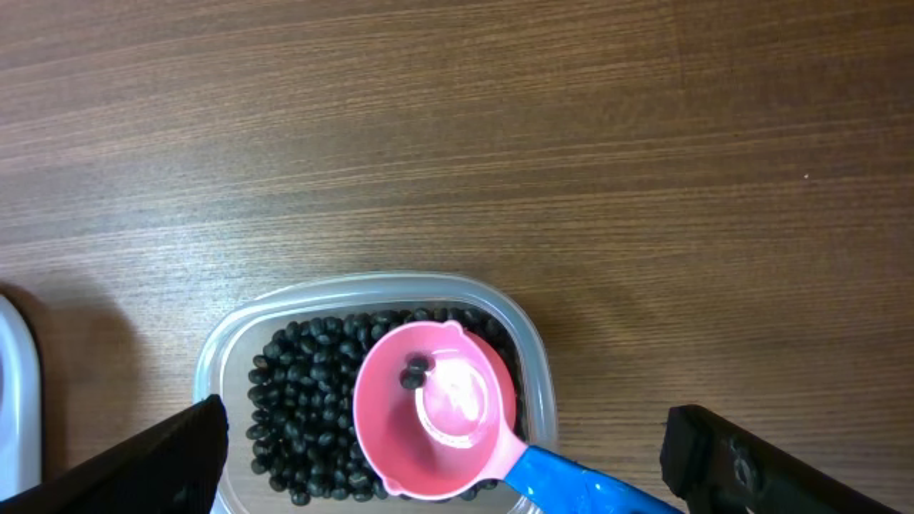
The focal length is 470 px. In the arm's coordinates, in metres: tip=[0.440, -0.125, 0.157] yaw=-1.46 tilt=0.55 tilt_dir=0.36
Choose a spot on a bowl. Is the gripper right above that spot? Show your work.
Bowl: pixel (373, 291)
Going straight down, the gripper lands at: (489, 362)
Offset right in the image: about -0.049 m
Offset up in the image: about 0.030 m
Image right, in the arm's axes = (cos(yaw), sin(yaw)) = (cos(-1.46), sin(-1.46)) = (0.111, -0.994)
Image up, in the arm's axes = (-sin(yaw), cos(yaw)) = (0.994, 0.111)
Move = offset right * image right + offset up * image up = -0.049 * (0.111, -0.994) + 0.030 * (0.994, 0.111) = (0.024, 0.052) m
Target = tip + move = (0.440, -0.125) + (0.024, 0.052) = (0.464, -0.073) m
Length of the move = sqrt(0.024^2 + 0.052^2) = 0.057 m
Lined up (within 0.02 m)? 0.057 >= 0.02, so no
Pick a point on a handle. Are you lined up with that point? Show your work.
Handle: pixel (569, 490)
Going straight down, the gripper lands at: (489, 362)
Offset right in the image: about 0.030 m
Offset up in the image: about -0.043 m
Image right, in the arm's axes = (cos(yaw), sin(yaw)) = (cos(-1.46), sin(-1.46)) = (0.111, -0.994)
Image up, in the arm's axes = (-sin(yaw), cos(yaw)) = (0.994, 0.111)
Move = offset right * image right + offset up * image up = 0.030 * (0.111, -0.994) + (-0.043) * (0.994, 0.111) = (-0.039, -0.035) m
Target = tip + move = (0.440, -0.125) + (-0.039, -0.035) = (0.401, -0.160) m
Length of the move = sqrt((-0.039)^2 + (-0.035)^2) = 0.052 m
Lined up (within 0.02 m)? 0.052 >= 0.02, so no
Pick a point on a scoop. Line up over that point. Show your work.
Scoop: pixel (439, 441)
Going straight down, the gripper lands at: (489, 362)
Offset right in the image: about -0.025 m
Offset up in the image: about -0.038 m
Image right, in the arm's axes = (cos(yaw), sin(yaw)) = (cos(-1.46), sin(-1.46)) = (0.111, -0.994)
Image up, in the arm's axes = (-sin(yaw), cos(yaw)) = (0.994, 0.111)
Move = offset right * image right + offset up * image up = -0.025 * (0.111, -0.994) + (-0.038) * (0.994, 0.111) = (-0.041, 0.021) m
Target = tip + move = (0.440, -0.125) + (-0.041, 0.021) = (0.399, -0.104) m
Length of the move = sqrt((-0.041)^2 + 0.021^2) = 0.046 m
Lined up before moving (within 0.02 m)? 0.046 >= 0.02, so no
